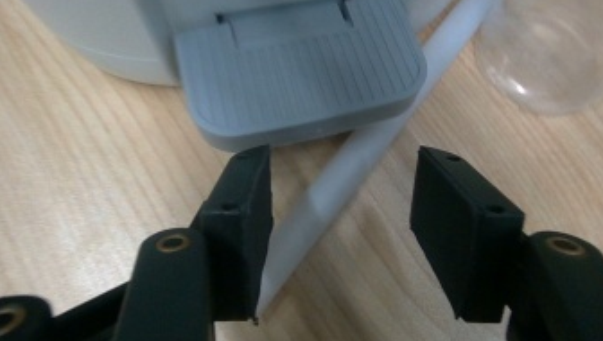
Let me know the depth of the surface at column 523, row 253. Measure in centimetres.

Roughly 6.9 centimetres

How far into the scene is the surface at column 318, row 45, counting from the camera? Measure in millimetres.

Roughly 111 millimetres

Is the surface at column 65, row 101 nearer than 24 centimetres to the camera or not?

Yes

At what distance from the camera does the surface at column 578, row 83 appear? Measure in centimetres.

Roughly 14.5 centimetres

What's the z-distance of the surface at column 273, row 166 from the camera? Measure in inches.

Roughly 5.1 inches

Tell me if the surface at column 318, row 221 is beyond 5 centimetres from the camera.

Yes

